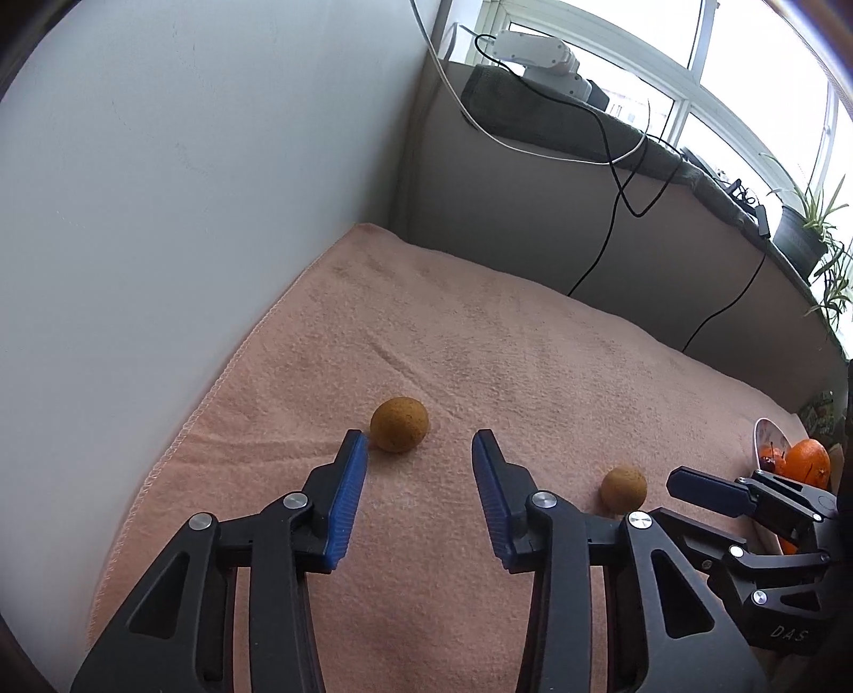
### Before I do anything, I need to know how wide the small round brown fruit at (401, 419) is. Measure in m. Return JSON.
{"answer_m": 0.026}

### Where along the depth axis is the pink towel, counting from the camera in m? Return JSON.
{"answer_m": 0.199}

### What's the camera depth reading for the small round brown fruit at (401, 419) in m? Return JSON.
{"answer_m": 0.141}

